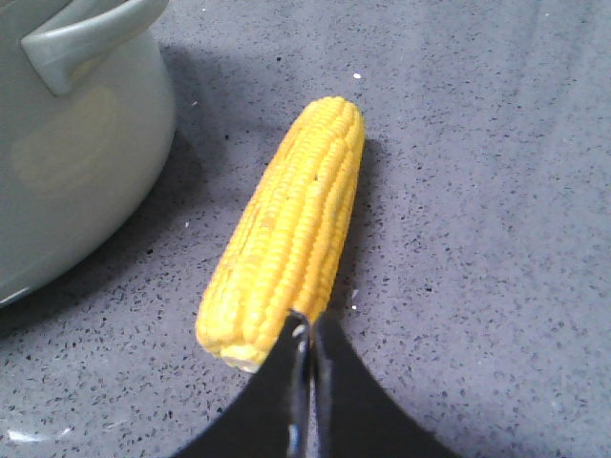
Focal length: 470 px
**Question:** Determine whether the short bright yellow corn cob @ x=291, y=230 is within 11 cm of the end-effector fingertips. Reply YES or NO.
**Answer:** YES

